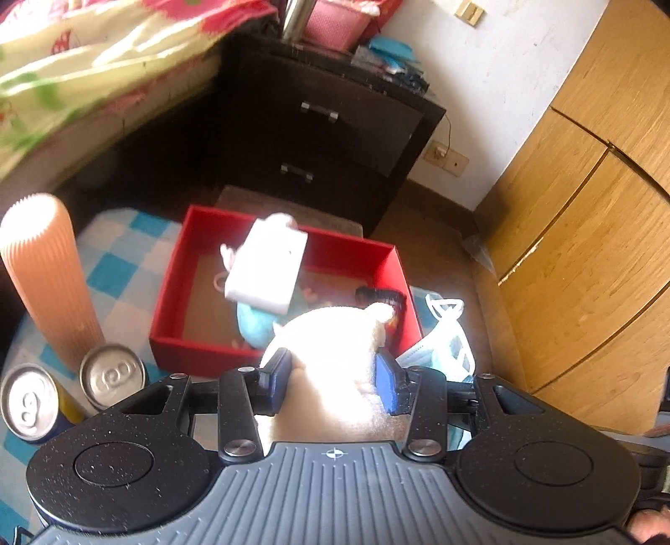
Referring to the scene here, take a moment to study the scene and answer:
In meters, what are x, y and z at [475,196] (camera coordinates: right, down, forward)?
(0.575, -0.356, 1.151)

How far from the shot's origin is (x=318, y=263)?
16.77 inches

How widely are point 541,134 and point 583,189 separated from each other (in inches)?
13.67

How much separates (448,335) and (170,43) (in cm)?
61.4

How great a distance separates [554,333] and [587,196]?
14.77 inches

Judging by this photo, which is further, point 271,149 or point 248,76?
point 271,149

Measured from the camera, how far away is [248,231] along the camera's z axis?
371 millimetres

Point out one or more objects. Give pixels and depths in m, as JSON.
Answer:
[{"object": "cream bear", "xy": [335, 356], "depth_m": 0.134}]

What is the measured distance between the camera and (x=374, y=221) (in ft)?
2.823

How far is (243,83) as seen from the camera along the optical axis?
607mm

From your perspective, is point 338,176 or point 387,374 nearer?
point 387,374

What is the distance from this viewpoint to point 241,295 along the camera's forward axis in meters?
0.255

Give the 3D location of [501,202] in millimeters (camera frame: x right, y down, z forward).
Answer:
(615, -300, 1009)

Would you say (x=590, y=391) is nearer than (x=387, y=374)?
No

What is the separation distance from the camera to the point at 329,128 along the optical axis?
676 mm

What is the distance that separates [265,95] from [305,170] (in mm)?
223

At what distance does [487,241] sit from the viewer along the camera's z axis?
104.3 cm

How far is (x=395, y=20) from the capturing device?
0.726 m
